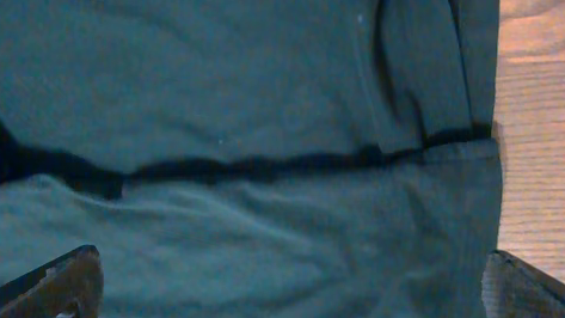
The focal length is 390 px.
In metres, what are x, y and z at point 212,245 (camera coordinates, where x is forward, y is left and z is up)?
(0.266, 0.047, -0.058)

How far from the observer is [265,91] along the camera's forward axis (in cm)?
22.6

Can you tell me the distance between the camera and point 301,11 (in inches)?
8.03

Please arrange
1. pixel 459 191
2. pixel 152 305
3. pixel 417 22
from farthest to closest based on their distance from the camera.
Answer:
pixel 152 305 → pixel 459 191 → pixel 417 22

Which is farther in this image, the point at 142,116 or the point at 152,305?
the point at 152,305

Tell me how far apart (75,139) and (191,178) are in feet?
0.29

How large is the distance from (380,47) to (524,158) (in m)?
0.10

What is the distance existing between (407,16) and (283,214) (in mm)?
134

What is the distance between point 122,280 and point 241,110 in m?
0.16

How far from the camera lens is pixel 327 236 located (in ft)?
0.80

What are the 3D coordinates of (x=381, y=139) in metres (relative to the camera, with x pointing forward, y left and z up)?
(0.217, -0.056, 0.011)

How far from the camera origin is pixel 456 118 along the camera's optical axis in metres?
0.20

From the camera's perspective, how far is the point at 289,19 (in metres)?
0.21

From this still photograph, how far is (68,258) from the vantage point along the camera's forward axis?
86mm

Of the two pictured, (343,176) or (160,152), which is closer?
(343,176)

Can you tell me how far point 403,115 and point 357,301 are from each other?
12.5cm

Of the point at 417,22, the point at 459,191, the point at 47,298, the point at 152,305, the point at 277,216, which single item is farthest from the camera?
the point at 152,305

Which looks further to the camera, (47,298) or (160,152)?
(160,152)

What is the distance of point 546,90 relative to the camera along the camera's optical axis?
0.19 m

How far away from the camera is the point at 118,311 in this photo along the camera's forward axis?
0.30m

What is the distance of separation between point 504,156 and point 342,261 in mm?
113

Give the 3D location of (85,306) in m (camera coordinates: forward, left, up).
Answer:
(0.092, 0.046, -0.034)

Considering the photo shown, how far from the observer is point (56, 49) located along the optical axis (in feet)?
0.81
